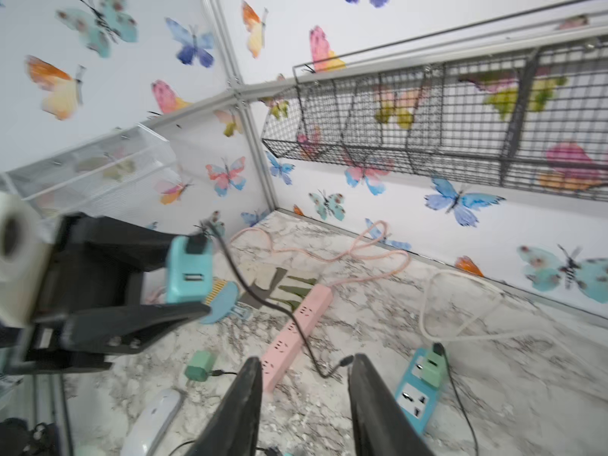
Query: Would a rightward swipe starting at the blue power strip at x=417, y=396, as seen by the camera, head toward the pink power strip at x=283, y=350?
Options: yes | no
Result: no
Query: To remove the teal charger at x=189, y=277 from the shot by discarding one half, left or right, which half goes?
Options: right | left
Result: left
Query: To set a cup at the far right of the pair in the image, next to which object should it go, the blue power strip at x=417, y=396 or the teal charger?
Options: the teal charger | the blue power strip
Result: the blue power strip
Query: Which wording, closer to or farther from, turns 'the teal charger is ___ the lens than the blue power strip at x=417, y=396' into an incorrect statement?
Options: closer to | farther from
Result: farther from
